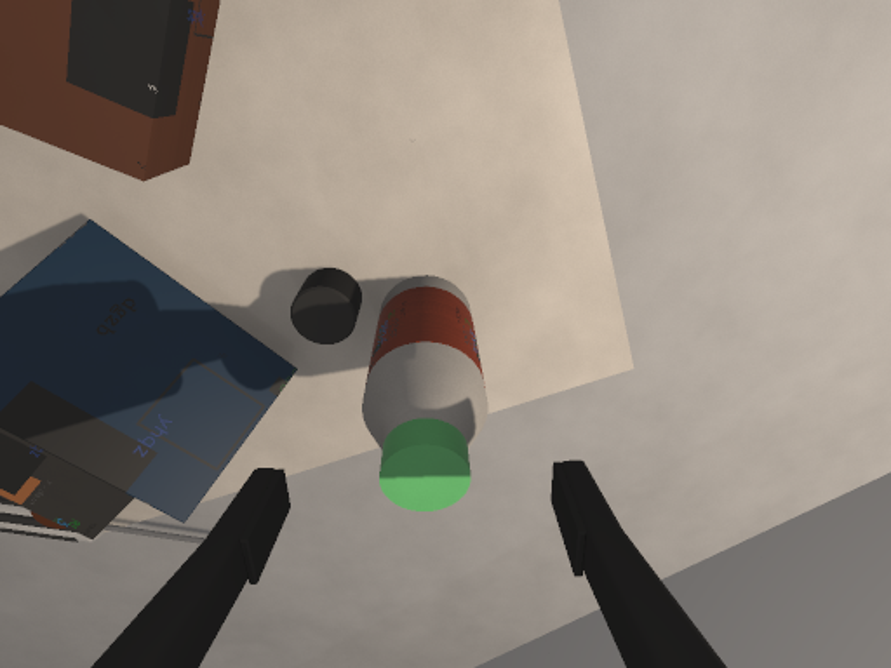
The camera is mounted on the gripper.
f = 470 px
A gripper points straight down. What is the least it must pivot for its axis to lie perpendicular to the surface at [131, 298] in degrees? 46
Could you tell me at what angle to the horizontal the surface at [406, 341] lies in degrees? 90
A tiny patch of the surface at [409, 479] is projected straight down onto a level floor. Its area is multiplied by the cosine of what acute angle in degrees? 0
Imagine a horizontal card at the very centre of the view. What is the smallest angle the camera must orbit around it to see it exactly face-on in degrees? 29
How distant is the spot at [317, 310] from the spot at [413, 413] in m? 0.088
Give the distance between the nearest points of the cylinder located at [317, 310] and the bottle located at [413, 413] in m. 0.010
